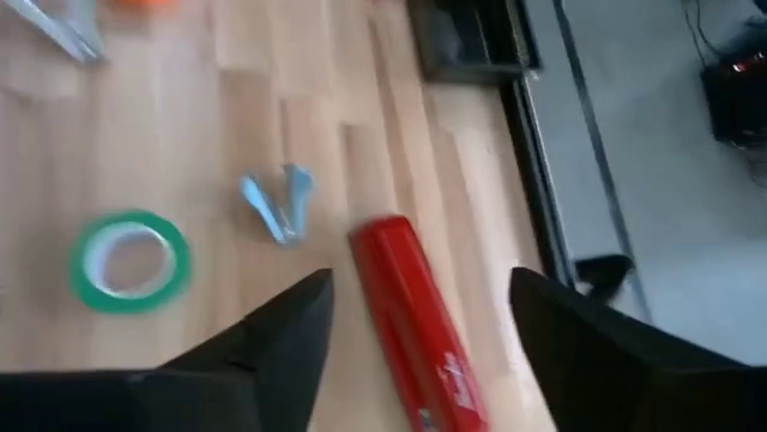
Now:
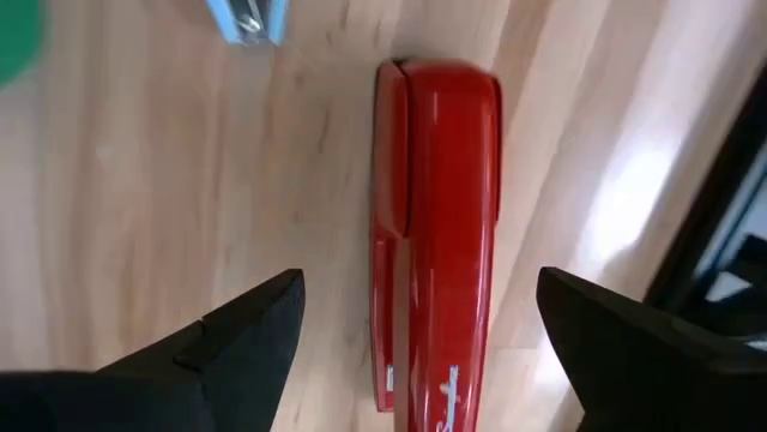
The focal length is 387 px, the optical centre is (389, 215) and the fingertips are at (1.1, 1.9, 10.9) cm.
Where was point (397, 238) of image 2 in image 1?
[390, 306]
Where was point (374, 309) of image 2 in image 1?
[394, 370]
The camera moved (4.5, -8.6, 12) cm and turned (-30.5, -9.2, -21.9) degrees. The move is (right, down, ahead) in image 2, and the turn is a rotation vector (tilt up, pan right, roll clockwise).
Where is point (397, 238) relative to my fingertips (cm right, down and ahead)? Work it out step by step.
Same point in image 1: (390, 306)
Lens distortion: small
Corrected for the turn = (390, 306) rotated by (30.5, 9.2, 21.9) degrees = (459, 105)
Shift in y = 105 − 238 = -133 px
Pixels from centre = 105 − 215 = -110 px
Depth = (focal length × move down − pixels from centre × move ahead) / shift = (387 × (-8.6) − (-110) × 12) / (-133) = (-3328.2 − (-1320)) / (-133) = -2008.2 / (-133) = 15.1 cm
Right of the camera = (x − centre x) × depth / focal length = (397 − 389) × 15.1 / 387 = 0.3 cm
Down from the camera = (y − centre y) × depth / focal length = (238 − 215) × 15.1 / 387 = 0.9 cm
Offset = (right, down, depth) − fingertips = (0.3, 0.9, 15.1) − (1.1, 1.9, 10.9) = (-0.8, -1.0, 4.2) cm
Between the fingers? no
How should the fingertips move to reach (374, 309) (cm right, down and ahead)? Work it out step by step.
Same point in image 1: (394, 370)
Lens distortion: small
Corrected for the turn = (394, 370) rotated by (30.5, 9.2, 21.9) degrees = (438, 164)
Shift in y = 164 − 309 = -145 px
Pixels from centre = 164 − 215 = -51 px
Depth = (focal length × move down − pixels from centre × move ahead) / shift = (387 × (-8.6) − (-51) × 12) / (-145) = (-3328.2 − (-612)) / (-145) = -2716.2 / (-145) = 18.7 cm
Right of the camera = (x − centre x) × depth / focal length = (374 − 389) × 18.7 / 387 = -0.7 cm
Down from the camera = (y − centre y) × depth / focal length = (309 − 215) × 18.7 / 387 = 4.5 cm
Offset = (right, down, depth) − fingertips = (-0.7, 4.5, 18.7) − (1.1, 1.9, 10.9) = (-1.8, 2.6, 7.8) cm
Between the fingers? no
